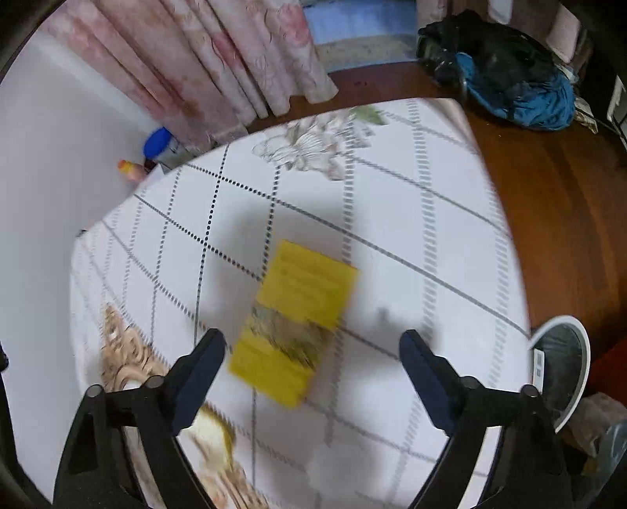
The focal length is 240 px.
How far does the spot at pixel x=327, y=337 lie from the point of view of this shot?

14.1 cm

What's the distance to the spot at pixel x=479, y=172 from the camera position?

14.2 cm

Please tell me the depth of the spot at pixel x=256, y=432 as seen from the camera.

14.6 cm

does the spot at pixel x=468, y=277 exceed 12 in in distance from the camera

no

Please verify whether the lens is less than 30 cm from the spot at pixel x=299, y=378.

yes

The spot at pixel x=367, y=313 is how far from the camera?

14.6 cm

